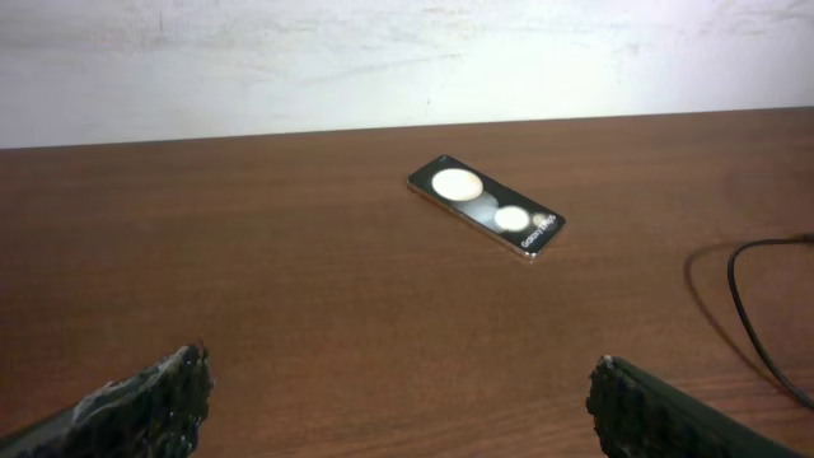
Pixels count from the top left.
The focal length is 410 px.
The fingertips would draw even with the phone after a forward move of 329 millimetres.
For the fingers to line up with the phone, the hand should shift 88 millimetres right.
